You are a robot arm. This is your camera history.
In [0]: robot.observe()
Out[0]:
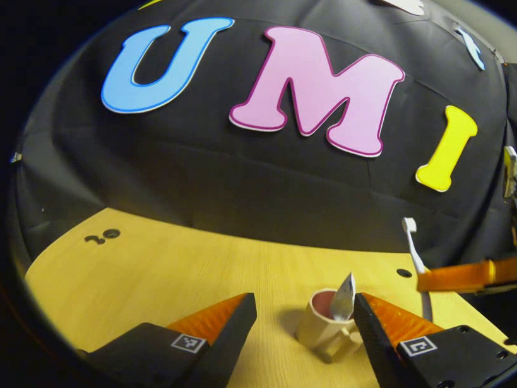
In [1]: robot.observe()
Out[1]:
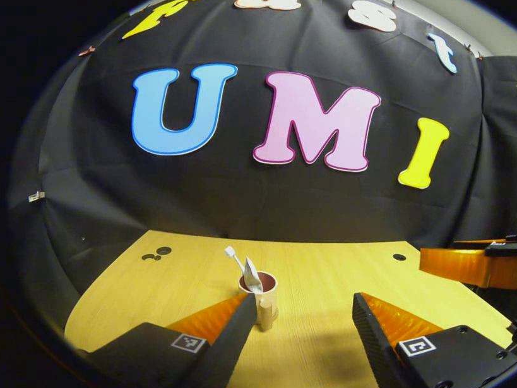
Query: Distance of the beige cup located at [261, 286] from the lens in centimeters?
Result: 32.9 centimetres
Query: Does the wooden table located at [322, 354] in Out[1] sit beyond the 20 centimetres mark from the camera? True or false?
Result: true
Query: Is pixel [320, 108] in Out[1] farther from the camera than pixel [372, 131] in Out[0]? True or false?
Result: true
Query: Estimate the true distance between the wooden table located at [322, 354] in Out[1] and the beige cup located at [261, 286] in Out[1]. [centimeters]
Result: 19.5 centimetres
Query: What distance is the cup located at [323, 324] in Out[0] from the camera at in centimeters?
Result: 19.0 centimetres
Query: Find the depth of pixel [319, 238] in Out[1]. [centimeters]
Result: 67.8 centimetres
